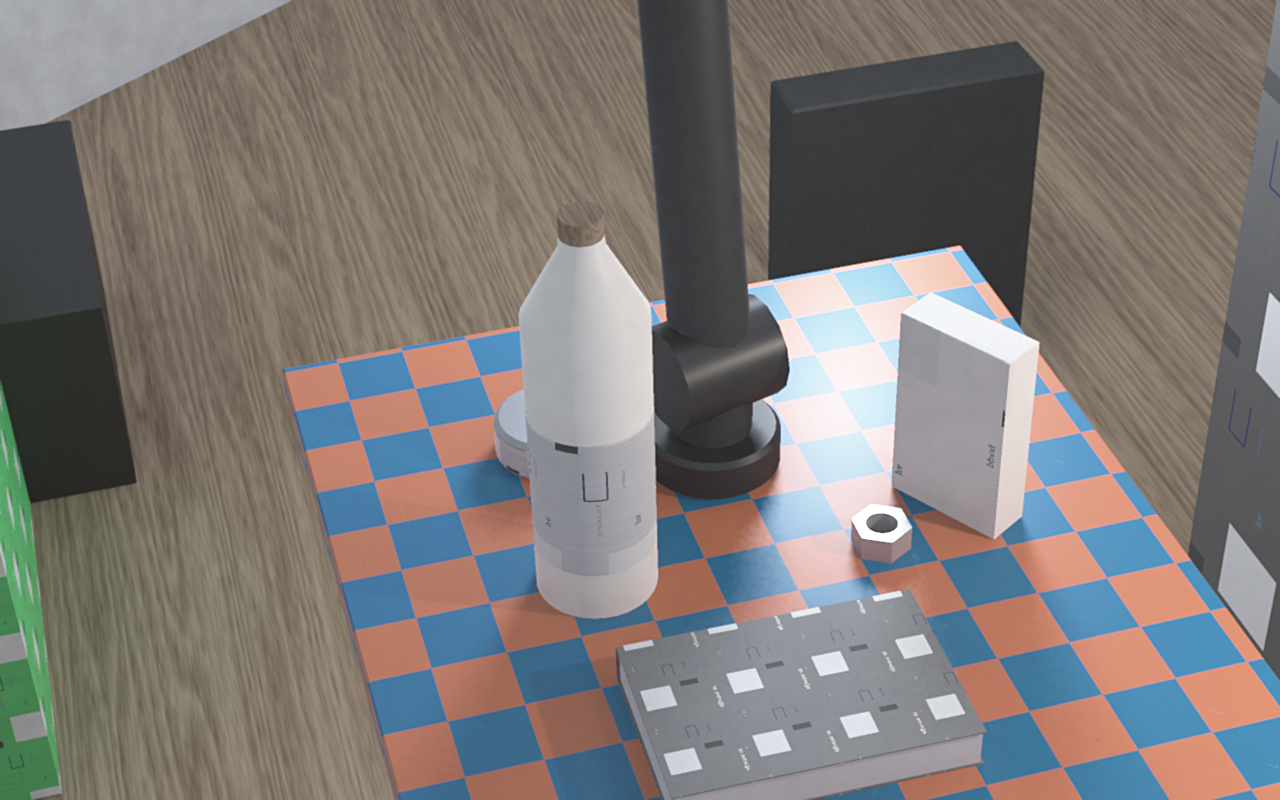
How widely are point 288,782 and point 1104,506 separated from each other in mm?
1363

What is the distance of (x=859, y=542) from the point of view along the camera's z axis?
5.416 feet

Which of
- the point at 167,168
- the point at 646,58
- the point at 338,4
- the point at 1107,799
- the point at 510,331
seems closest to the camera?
the point at 1107,799

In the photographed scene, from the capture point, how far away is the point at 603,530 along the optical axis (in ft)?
5.124

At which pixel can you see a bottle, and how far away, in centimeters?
[590, 424], 150.6 centimeters

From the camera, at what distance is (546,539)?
1585 millimetres

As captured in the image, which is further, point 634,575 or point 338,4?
point 338,4

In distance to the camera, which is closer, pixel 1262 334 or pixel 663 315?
pixel 663 315

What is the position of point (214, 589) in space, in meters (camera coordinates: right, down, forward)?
(-0.569, 0.253, 3.034)

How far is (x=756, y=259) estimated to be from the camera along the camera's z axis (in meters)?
3.637

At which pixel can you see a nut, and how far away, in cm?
(881, 533), 167.6 cm

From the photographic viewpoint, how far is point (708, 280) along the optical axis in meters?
1.625

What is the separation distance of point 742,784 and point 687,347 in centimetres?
35.2

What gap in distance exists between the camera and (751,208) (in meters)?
3.759

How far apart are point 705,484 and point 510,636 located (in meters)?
0.202

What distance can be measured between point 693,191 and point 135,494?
1.796m

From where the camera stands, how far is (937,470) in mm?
1675

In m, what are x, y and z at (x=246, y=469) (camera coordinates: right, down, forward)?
(-0.561, 0.099, 3.238)

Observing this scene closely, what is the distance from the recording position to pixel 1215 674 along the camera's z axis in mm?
1550
